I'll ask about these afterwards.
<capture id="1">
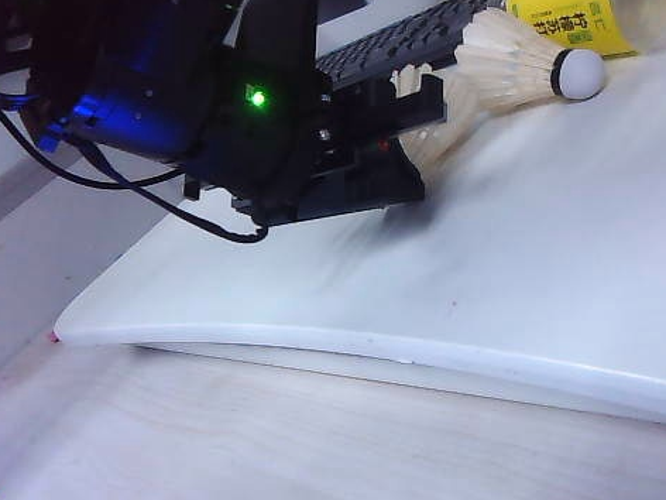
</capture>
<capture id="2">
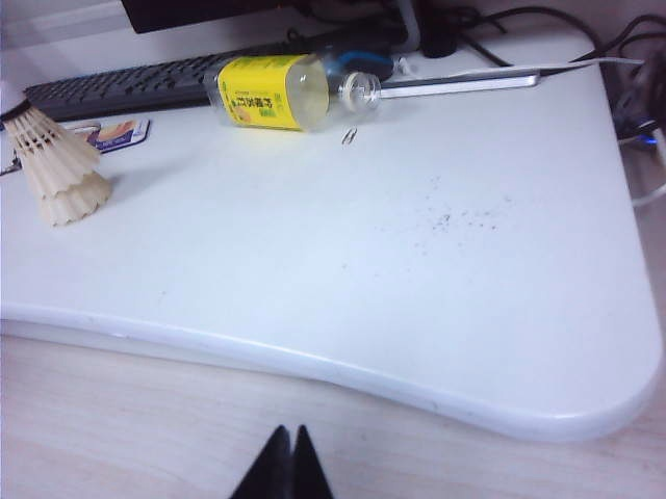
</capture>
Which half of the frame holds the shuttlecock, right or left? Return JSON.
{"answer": "left"}

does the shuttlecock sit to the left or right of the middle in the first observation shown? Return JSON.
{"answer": "right"}

